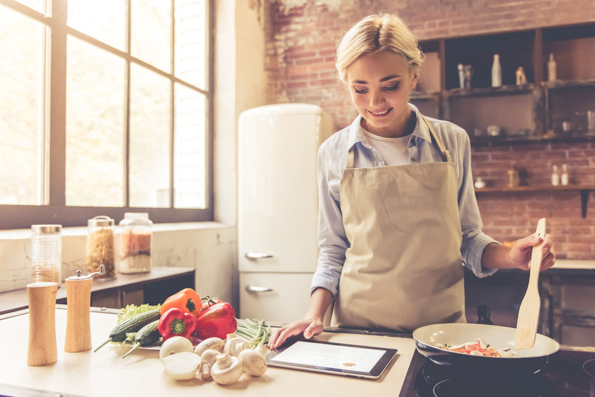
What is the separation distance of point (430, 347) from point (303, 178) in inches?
95.8

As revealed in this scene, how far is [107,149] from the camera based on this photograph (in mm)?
2615

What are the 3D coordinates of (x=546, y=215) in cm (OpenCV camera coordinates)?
(185, 12, 345)

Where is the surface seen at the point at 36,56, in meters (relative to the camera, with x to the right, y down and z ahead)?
(-1.23, -0.67, 2.18)

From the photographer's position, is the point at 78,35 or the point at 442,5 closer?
the point at 78,35

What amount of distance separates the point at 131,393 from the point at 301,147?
256cm

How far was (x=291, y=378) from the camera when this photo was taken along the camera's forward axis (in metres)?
0.80

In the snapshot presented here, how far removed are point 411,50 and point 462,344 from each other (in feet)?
2.52

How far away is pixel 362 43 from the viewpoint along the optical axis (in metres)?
1.19

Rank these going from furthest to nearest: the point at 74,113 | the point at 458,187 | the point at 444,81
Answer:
the point at 444,81 → the point at 74,113 → the point at 458,187

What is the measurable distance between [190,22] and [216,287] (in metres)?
2.03

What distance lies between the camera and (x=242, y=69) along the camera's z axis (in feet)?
12.4

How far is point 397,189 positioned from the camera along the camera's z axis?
131 centimetres

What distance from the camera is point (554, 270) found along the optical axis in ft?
9.21

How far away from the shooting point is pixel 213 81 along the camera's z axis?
3.73m

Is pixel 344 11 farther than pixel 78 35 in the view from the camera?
Yes

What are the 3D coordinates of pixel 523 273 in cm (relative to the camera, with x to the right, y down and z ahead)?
(140, 46, 287)

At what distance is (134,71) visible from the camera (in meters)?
2.85

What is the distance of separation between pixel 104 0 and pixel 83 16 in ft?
0.83

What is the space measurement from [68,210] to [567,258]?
329 centimetres

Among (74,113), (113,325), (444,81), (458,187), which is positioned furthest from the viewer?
(444,81)

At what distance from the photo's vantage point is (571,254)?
3.36m
